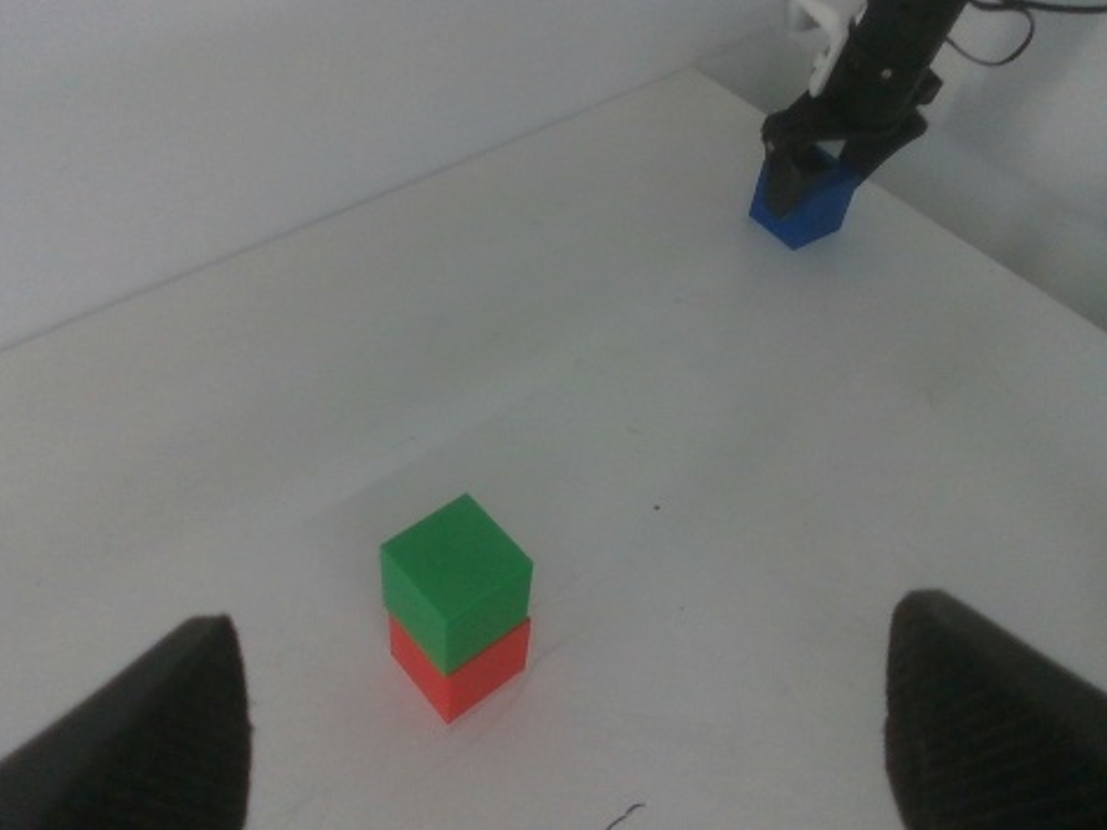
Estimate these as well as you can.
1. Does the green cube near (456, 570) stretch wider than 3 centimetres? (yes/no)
Yes.
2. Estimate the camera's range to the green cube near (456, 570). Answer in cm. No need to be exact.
47 centimetres.
